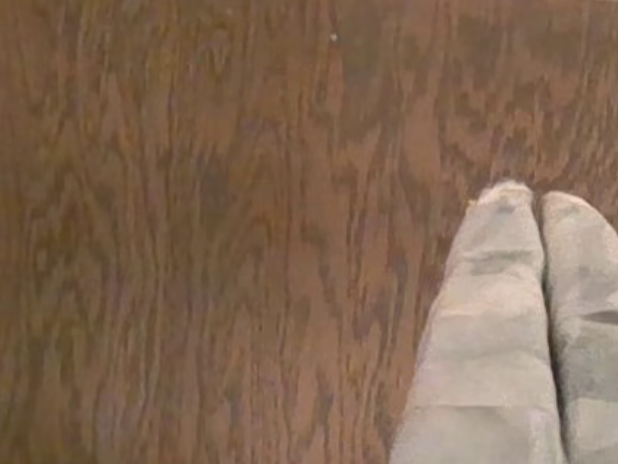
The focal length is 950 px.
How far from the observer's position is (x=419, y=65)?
63.1 centimetres

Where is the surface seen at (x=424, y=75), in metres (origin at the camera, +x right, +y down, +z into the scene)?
(0.080, -0.104, 0.630)

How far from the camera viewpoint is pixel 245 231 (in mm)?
631

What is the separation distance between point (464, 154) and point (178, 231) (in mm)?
194

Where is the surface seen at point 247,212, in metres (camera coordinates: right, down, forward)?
(-0.037, -0.012, 0.632)

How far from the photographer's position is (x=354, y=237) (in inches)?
24.53

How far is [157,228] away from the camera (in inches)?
25.08

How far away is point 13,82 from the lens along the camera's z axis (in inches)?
25.94

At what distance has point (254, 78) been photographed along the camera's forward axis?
0.64 meters

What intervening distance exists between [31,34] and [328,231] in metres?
0.24

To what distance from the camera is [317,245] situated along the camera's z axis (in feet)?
2.05

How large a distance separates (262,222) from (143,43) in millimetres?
144

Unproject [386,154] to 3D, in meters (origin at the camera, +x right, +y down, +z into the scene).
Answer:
(0.054, -0.050, 0.627)

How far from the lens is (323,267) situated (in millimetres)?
623

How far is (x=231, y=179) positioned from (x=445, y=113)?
0.486 feet

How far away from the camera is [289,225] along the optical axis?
628 mm
